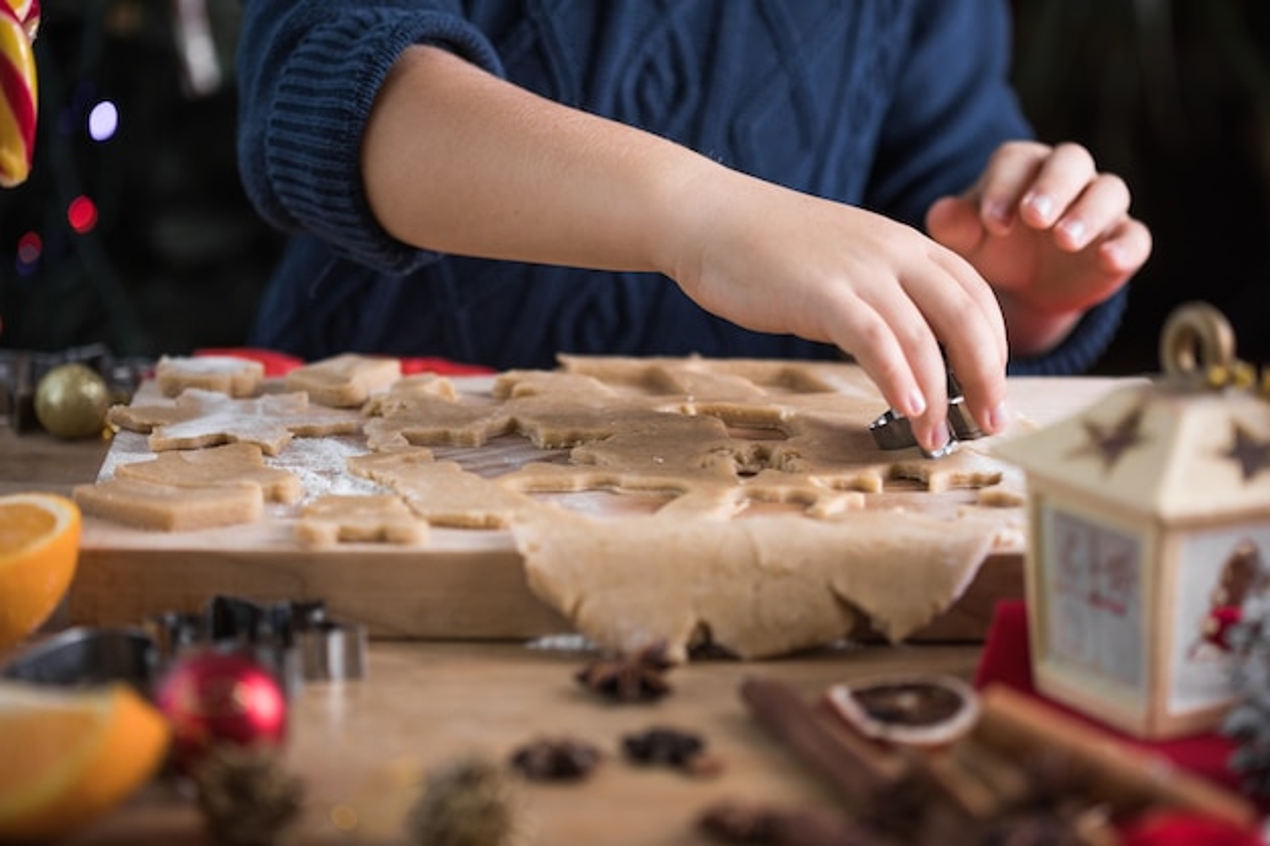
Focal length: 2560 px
Operator: At what distance from the camera does the metal cookie cutter seen at 270,638 appear? Answer in inches. Format: JSON
Robot: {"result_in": 26.2}
Operator: Guess how far the cinnamon stick seen at 1102,759 is from the lens. Answer in inches. Format: JSON
Robot: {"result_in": 22.3}
Operator: Give the depth of the white lantern seen at 1151,536 relative to the camera. Answer in inches. Format: JSON
Robot: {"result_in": 23.5}
